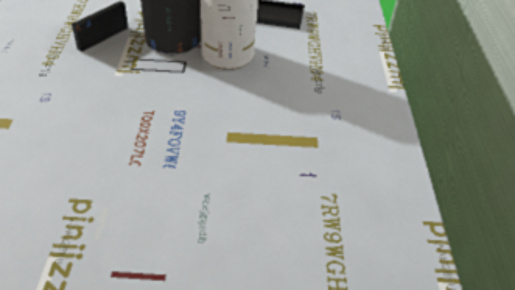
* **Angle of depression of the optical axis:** 46°
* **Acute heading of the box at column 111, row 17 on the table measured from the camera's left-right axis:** 50°
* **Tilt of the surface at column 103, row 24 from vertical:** 1°
